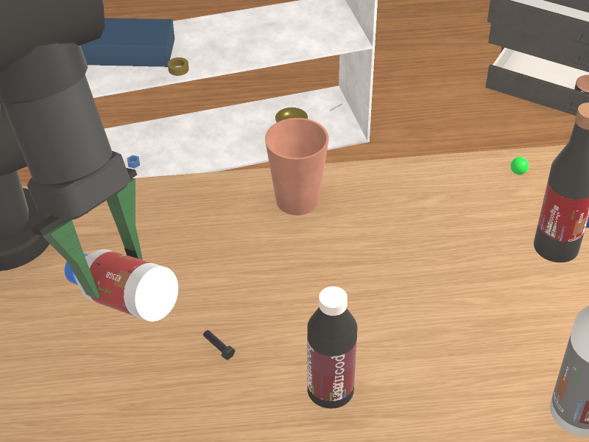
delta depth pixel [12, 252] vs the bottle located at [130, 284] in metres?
0.44 m
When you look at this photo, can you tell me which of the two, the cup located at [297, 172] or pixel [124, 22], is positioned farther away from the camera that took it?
pixel [124, 22]
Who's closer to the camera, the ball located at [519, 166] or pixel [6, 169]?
pixel [6, 169]
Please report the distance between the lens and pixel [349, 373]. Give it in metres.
1.12 m
